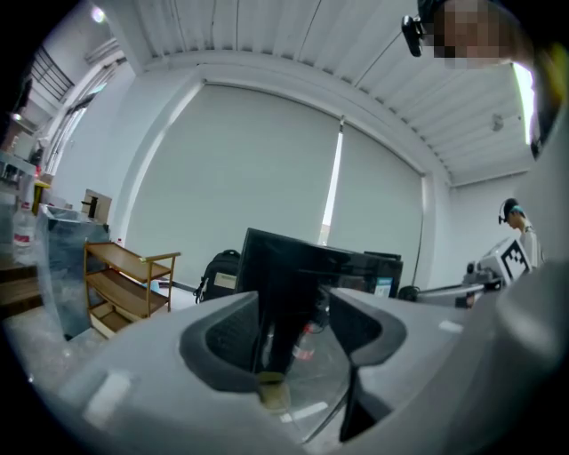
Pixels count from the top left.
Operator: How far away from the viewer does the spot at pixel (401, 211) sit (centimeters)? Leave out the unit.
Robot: 147
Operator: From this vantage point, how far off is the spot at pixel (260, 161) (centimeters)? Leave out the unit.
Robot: 109
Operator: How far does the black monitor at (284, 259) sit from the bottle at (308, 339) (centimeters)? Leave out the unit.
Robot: 17
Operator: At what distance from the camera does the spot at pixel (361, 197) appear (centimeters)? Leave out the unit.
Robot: 131
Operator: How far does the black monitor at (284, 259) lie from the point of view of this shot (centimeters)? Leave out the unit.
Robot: 19
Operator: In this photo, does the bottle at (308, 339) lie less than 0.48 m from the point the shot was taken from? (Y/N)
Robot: Y.
